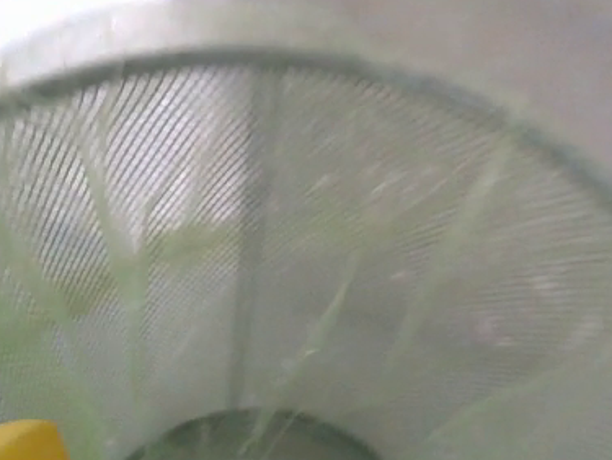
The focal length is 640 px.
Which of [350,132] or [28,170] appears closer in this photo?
[28,170]

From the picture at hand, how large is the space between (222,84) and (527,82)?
158mm

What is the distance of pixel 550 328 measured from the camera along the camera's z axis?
0.766ft

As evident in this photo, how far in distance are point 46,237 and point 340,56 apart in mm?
117

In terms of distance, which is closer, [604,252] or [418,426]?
[604,252]

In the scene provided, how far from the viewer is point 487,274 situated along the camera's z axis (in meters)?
0.248

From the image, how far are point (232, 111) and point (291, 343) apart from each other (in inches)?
5.89

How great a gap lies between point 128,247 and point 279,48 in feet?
0.322

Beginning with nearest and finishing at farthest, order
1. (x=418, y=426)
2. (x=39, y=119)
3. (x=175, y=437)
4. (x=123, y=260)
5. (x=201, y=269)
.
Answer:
(x=39, y=119)
(x=123, y=260)
(x=201, y=269)
(x=418, y=426)
(x=175, y=437)

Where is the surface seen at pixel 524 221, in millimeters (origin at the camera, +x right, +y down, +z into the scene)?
(80, -3, 227)

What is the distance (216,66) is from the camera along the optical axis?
0.218 meters

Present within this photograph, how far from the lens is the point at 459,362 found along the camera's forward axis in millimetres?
282

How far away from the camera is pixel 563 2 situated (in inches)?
10.58

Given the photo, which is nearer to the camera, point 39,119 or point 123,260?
point 39,119

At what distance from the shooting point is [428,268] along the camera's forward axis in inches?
10.41

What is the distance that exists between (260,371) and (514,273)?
17.5 centimetres

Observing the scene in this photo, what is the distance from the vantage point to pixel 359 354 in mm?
328

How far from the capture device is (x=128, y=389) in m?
0.324

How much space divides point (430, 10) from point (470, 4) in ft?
0.061

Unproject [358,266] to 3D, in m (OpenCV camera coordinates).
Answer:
(0.023, 0.016, 0.281)

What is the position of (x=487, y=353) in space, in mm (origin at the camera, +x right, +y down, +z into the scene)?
(78, 53, 266)

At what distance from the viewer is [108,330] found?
28.3 cm

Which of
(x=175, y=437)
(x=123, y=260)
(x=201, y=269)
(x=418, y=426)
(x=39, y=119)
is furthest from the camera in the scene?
(x=175, y=437)
